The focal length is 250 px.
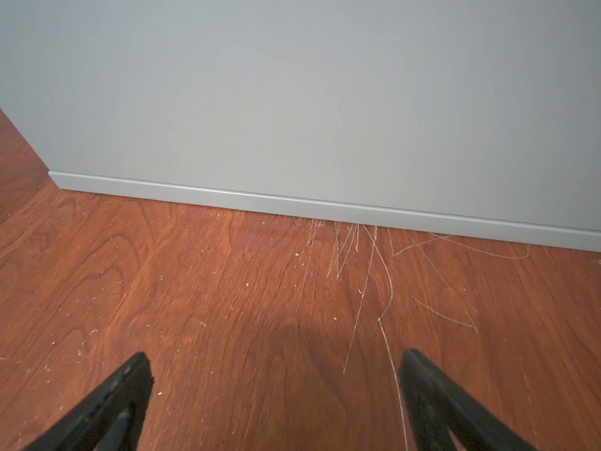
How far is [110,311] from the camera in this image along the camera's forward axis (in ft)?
0.56

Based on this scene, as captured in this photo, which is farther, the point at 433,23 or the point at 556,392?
the point at 556,392

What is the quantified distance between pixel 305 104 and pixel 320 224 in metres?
0.10

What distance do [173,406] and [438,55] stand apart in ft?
0.77

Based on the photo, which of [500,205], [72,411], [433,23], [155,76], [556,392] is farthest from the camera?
[500,205]

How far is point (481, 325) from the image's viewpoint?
0.19 meters

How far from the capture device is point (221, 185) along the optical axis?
0.21 meters

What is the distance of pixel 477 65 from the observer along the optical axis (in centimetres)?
14.2

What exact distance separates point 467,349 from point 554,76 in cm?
15.5

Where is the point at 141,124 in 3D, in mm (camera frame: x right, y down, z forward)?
(-118, -70, 175)

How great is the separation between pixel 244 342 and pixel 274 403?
0.124 ft

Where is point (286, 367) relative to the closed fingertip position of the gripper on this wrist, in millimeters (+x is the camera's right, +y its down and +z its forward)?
(1, 36, 68)

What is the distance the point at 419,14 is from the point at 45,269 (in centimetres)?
29.5

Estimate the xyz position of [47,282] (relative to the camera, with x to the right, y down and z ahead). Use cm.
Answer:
(-19.5, 4.1, 17.6)

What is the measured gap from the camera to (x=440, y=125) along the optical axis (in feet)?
0.55

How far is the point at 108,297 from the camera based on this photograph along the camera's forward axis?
0.17 metres

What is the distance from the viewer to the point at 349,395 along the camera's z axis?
15.8cm

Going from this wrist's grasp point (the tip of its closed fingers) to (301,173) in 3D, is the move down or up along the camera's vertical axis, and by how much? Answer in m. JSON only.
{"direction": "up", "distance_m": 0.087}

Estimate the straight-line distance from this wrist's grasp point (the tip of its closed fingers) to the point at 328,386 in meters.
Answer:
0.08

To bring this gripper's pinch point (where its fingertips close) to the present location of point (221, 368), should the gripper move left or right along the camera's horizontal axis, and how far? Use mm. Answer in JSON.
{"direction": "left", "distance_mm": 39}

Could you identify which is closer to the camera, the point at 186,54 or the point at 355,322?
the point at 186,54

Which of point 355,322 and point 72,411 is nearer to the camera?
point 72,411

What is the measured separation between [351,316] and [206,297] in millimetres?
107

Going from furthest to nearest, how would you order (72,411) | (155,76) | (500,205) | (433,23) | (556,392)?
(500,205) > (556,392) > (155,76) > (433,23) > (72,411)

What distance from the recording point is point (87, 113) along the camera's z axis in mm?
170

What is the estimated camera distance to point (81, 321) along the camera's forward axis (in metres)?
0.16

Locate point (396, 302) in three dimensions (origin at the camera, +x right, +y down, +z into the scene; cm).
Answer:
(6.9, 5.3, 19.6)
